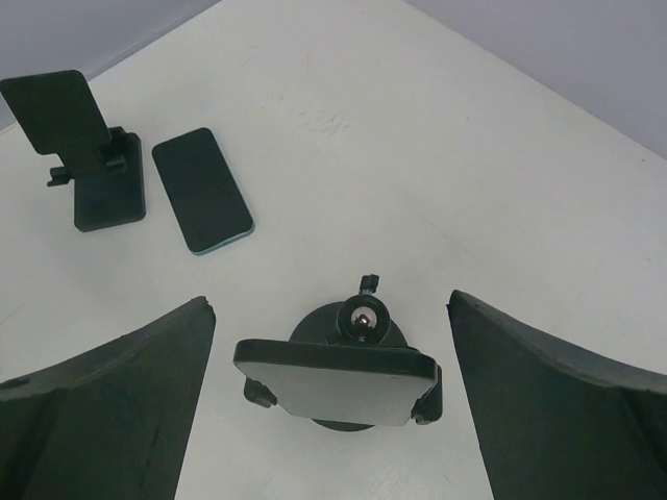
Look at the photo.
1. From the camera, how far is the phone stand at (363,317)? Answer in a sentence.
That's 20.8 cm.
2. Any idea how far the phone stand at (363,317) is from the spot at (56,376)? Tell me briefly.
Close to 14.6 cm.
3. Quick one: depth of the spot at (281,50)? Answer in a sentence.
I'd estimate 52.7 cm.
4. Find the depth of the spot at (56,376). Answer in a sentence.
The spot at (56,376) sits about 7.9 cm away.
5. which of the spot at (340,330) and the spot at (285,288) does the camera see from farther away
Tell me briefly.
the spot at (285,288)
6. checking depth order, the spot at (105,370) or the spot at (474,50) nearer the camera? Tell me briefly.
Going with the spot at (105,370).
